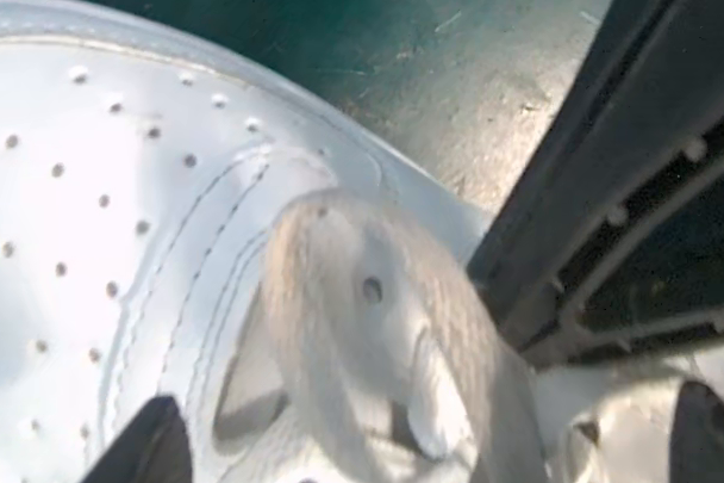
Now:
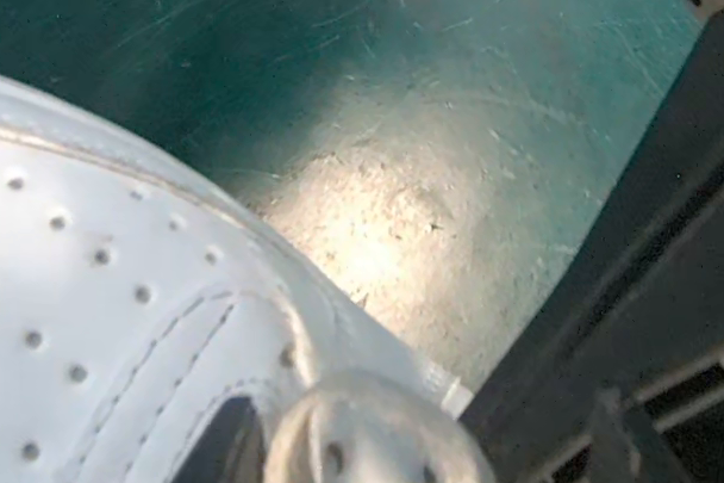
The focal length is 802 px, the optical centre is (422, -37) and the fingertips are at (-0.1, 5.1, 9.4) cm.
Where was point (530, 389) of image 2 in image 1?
[532, 205]
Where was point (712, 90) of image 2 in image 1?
out of view
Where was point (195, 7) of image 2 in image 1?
out of view
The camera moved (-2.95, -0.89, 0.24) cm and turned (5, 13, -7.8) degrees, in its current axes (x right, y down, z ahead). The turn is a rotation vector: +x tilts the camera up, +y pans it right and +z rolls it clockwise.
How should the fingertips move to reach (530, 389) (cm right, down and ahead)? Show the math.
In image 1: (532, 205)
Lens distortion: small
Corrected for the turn = (532, 205) rotated by (-5, -13, 7.8) degrees = (310, 284)
Shift in x = 310 − 530 = -220 px
Pixels from centre = 310 − 422 = -112 px
Depth = (focal length × move right − pixels from centre × move ahead) / shift = (802 × (-2.95) − (-112) × 0.24) / (-220) = (-2365.9 − (-26.88)) / (-220) = -2339.02 / (-220) = 10.6 cm
Right of the camera ≈ 1.4 cm
Down from the camera ≈ 5.2 cm
From the fingertips = (right, down, depth) − fingertips = (1.4, 5.2, 10.6) − (-0.1, 5.1, 9.4) = (1.5, 0.1, 1.2) cm
Between the fingers? maybe
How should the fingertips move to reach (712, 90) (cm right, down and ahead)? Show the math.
In image 1: out of view, so can't triangulate
Estimated depth ≈ 11.2 cm
Right of the camera ≈ 4.1 cm
Down from the camera ≈ 1.6 cm
From the fingertips = (right, down, depth) − fingertips = (4.1, 1.6, 11.2) − (-0.1, 5.1, 9.4) = (4.2, -3.5, 1.8) cm
Between the fingers? no
